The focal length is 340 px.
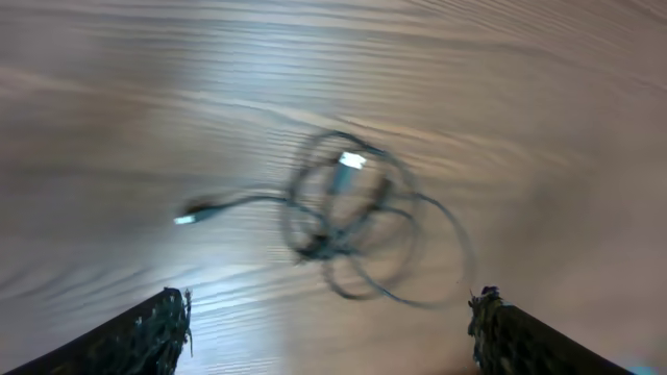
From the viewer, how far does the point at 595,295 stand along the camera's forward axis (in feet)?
1.972

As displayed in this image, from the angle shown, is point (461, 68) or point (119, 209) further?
point (461, 68)

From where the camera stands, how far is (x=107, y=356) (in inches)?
2.55

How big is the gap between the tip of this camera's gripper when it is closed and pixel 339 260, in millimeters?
298

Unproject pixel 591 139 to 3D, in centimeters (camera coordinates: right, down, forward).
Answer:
(37.3, -7.1, 48.6)

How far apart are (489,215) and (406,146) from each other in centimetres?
16.9

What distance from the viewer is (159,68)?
277mm

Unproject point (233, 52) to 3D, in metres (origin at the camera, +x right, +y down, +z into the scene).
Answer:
(-0.087, -0.118, 0.293)

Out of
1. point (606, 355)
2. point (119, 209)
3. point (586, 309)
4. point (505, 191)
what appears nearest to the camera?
point (119, 209)

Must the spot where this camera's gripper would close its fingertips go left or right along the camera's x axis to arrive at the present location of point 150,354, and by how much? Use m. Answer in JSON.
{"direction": "left", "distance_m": 0.043}

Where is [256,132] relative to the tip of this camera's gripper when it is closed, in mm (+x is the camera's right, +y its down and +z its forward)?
(-72, -86, 223)

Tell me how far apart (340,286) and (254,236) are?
123mm

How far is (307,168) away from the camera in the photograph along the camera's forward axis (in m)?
0.346

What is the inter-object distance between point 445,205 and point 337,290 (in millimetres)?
169

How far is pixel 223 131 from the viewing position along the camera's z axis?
1.010ft

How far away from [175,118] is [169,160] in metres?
0.038

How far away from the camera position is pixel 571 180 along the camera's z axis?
0.495 m

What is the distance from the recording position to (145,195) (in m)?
0.299

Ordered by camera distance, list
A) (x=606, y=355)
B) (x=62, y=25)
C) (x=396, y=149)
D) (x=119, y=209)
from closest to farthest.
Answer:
(x=62, y=25), (x=119, y=209), (x=396, y=149), (x=606, y=355)

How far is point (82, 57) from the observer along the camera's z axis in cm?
25.7

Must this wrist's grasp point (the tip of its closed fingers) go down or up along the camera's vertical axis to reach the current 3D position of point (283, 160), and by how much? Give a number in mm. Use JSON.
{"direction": "up", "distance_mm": 60}

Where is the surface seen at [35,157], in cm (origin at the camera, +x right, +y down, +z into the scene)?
(-23.4, -2.4, 26.3)

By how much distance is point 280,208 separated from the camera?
34.7 centimetres

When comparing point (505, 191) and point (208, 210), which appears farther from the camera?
point (505, 191)

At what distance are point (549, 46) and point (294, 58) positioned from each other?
0.325 metres

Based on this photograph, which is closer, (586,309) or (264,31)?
(264,31)

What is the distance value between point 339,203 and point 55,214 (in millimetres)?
253
